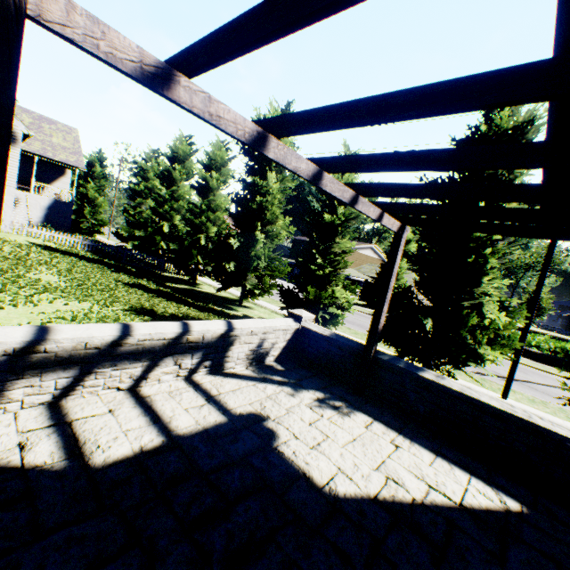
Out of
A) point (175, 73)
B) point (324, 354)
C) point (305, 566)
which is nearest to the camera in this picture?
point (175, 73)

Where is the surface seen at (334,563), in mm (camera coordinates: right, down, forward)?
(363, 2045, 2094)

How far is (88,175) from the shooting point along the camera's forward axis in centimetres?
3838

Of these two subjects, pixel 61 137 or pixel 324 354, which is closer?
pixel 324 354

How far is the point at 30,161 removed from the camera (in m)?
26.6

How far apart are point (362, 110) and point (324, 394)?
4196mm

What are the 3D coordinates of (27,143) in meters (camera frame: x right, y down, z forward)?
(-22.38, -12.25, 24.73)

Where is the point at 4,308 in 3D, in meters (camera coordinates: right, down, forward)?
(-5.86, 0.49, 5.95)

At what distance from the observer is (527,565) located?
8.00 ft

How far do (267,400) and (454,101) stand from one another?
3.94 m

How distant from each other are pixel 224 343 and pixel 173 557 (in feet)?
9.57

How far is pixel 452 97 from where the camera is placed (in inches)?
58.0

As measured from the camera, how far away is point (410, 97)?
5.31ft

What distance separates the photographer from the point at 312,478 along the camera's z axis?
2.86 metres

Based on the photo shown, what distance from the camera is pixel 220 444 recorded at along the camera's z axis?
9.99 ft

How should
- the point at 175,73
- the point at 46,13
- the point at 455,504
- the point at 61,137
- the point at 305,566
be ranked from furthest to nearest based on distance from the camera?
1. the point at 61,137
2. the point at 455,504
3. the point at 305,566
4. the point at 175,73
5. the point at 46,13

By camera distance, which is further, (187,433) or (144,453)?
(187,433)

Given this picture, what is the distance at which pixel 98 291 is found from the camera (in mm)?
9750

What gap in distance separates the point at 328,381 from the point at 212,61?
16.4 feet

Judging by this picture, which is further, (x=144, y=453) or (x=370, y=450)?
(x=370, y=450)

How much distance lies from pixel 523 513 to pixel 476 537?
0.92 meters

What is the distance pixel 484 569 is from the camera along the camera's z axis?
231 cm

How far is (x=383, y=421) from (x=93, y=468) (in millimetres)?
3684
